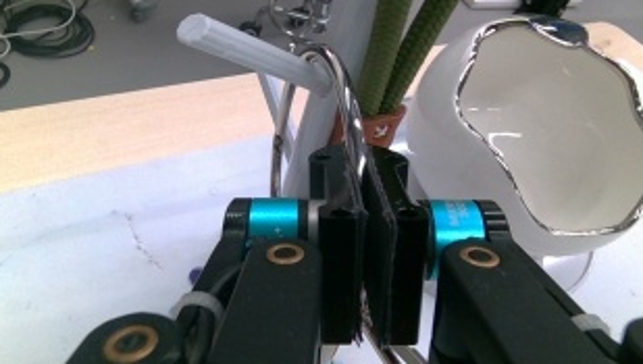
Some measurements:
Can the camera see the egg-shaped white bowl right now?
=> yes
